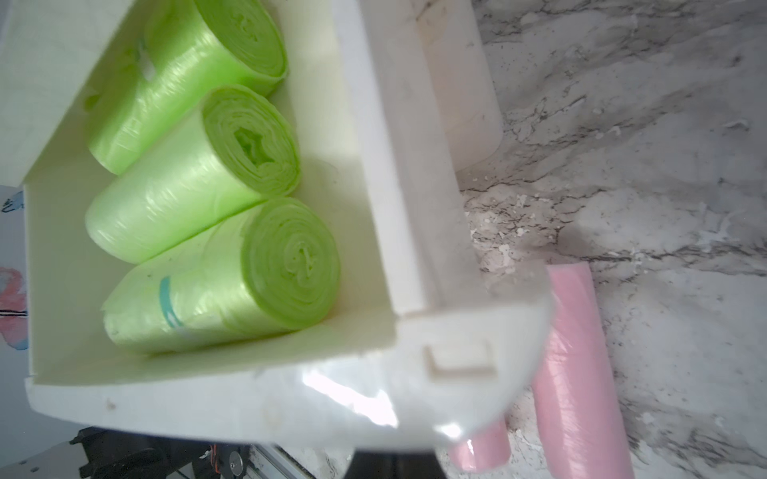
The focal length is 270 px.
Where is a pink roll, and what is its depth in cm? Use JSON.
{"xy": [581, 431], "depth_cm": 16.7}
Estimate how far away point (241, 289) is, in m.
0.09
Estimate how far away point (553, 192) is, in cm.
22.2
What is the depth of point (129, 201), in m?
0.12
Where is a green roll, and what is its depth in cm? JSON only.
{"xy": [222, 163], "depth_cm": 10.2}
